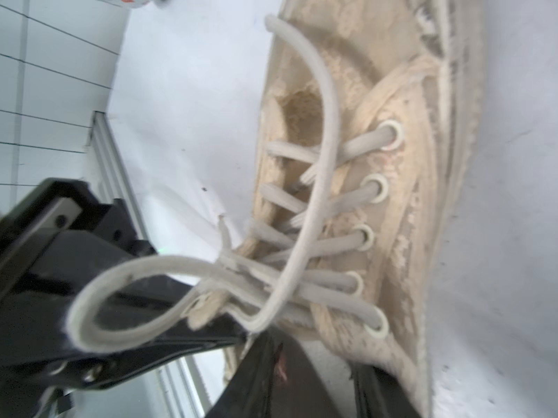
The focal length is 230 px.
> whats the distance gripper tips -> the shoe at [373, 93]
About 3.6 inches.
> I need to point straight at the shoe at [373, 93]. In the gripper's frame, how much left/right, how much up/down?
Right 0.8 inches / up 3.3 inches.
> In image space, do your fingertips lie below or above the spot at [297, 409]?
Above.
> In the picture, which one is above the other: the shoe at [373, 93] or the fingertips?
The shoe at [373, 93].
